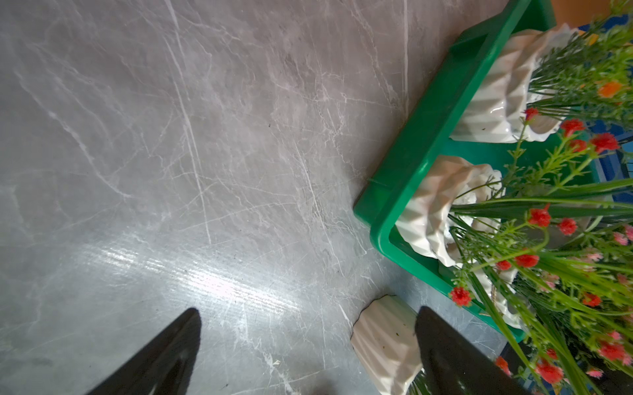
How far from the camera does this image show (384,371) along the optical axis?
0.760 ft

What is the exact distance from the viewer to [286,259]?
0.223m

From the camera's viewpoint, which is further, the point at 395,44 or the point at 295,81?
the point at 395,44

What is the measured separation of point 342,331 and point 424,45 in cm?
31.7

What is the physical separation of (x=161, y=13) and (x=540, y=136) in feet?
1.032

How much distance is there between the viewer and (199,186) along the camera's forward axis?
0.580 feet

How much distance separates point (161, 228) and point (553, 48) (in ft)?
1.061

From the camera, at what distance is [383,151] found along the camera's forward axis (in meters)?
0.237

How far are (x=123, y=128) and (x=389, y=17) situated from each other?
0.234 m

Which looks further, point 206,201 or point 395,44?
point 395,44

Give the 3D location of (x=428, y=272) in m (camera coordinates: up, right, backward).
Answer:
(-0.071, 0.114, -0.214)

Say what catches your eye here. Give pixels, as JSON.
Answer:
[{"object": "storage box", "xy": [421, 136]}]

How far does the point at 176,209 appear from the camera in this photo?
0.175 meters

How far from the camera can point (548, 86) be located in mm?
175

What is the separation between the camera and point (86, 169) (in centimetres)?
14.9

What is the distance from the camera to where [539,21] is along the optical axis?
194 millimetres

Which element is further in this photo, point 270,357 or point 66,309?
point 270,357

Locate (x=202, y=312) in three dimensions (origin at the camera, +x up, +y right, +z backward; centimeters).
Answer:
(-10.1, -9.9, -20.3)
